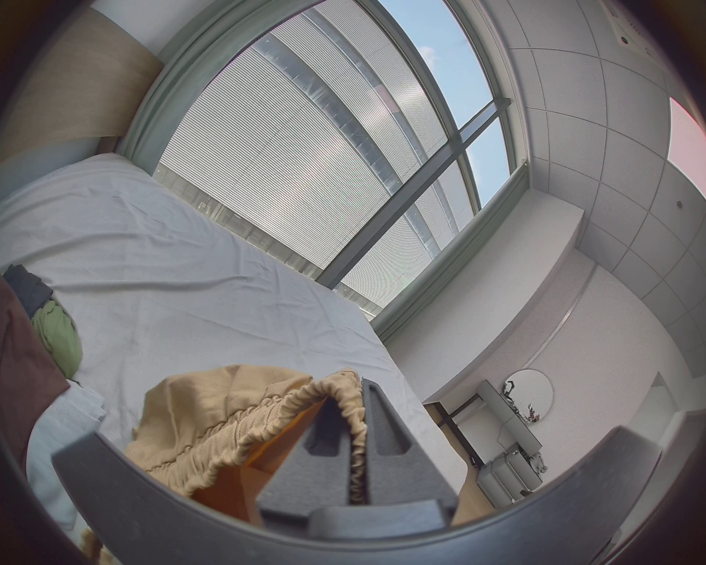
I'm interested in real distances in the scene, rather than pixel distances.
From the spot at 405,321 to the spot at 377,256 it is eighty-five centimetres.
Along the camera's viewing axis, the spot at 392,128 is one hundred ten centimetres out.
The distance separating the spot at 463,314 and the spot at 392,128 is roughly one hundred eighty centimetres.
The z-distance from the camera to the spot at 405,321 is two hundred one centimetres.
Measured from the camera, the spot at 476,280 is one hundred eighty-five centimetres away.
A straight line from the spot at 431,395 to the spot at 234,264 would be two hundred two centimetres long.
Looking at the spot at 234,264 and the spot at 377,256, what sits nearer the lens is the spot at 234,264.
